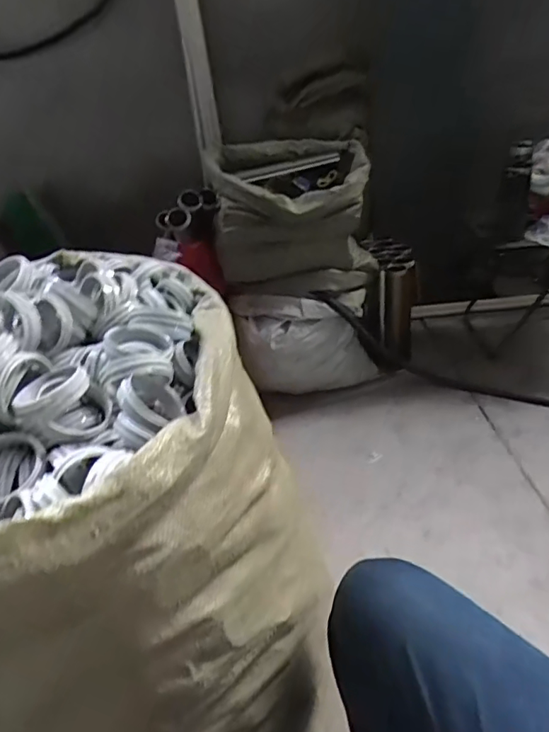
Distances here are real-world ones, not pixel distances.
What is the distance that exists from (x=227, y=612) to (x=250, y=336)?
106.9 centimetres

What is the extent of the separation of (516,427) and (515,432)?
0.060ft

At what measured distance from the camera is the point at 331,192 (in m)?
1.29

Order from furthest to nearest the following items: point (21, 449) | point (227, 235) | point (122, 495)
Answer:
point (227, 235)
point (21, 449)
point (122, 495)

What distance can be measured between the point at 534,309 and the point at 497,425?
616 millimetres

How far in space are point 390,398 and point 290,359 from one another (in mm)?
317

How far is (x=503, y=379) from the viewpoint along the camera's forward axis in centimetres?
149.2

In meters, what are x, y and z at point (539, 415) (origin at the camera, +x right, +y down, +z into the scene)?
(0.700, 0.132, 1.364)

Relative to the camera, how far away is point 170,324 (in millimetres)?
467

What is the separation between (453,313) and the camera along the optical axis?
6.076 ft

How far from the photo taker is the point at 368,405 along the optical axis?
150.6 centimetres

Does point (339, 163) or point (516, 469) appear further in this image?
point (339, 163)

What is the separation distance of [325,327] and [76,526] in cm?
121.7

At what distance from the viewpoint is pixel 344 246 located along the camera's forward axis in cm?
142.5

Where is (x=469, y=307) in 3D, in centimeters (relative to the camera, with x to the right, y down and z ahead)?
(70.1, -21.0, 185.9)

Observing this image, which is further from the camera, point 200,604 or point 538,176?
point 538,176

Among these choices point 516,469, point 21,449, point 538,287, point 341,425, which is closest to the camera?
point 21,449

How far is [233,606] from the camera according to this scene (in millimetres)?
464

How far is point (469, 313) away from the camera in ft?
6.03

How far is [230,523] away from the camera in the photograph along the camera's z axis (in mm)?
444

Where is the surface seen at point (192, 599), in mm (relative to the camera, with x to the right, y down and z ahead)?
(-68, 193, 428)

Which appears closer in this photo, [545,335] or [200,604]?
[200,604]

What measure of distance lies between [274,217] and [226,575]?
1036mm
